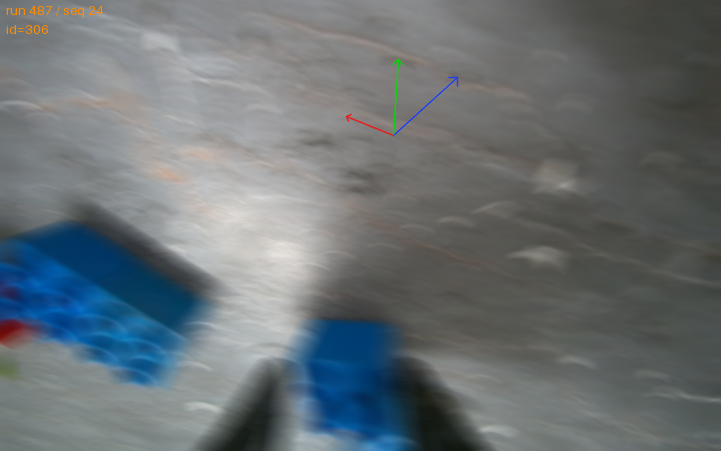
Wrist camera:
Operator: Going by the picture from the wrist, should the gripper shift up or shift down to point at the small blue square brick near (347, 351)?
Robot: Direction: up.
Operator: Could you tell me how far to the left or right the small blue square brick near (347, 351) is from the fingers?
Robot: My estimate is 1mm left.
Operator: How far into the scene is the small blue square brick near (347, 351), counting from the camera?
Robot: I'd estimate 87mm.
